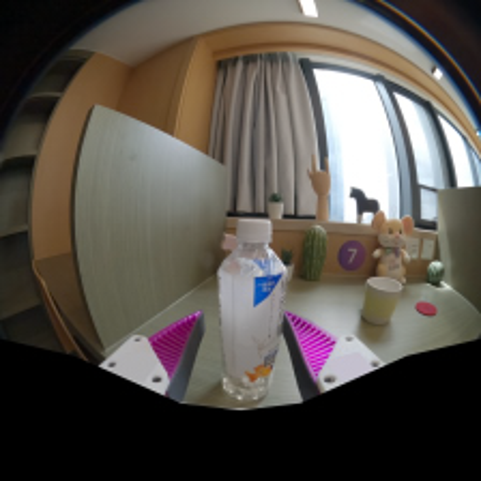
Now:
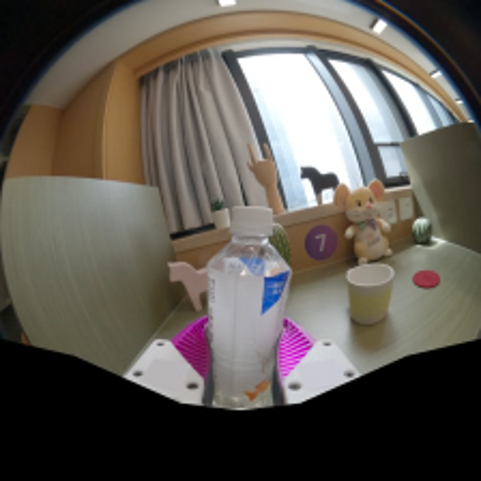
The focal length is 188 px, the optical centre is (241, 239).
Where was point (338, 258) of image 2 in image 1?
[361, 273]
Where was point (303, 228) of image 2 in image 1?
[341, 239]
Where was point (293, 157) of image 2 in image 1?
[343, 175]
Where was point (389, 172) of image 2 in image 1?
[424, 215]
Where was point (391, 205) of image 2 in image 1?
[416, 242]
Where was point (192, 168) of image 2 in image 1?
[256, 159]
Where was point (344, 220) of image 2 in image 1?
[375, 242]
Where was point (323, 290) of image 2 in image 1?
[343, 293]
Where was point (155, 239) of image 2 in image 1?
[216, 211]
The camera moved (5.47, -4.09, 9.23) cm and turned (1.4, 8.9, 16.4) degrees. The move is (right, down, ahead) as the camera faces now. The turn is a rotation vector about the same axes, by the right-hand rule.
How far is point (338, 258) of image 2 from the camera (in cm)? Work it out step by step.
In image 1: (361, 273)
Lens distortion: too large to triangulate
Depth ≈ 58.6 cm
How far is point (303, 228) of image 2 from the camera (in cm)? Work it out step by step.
In image 1: (341, 239)
Lens distortion: too large to triangulate
Depth ≈ 58.4 cm
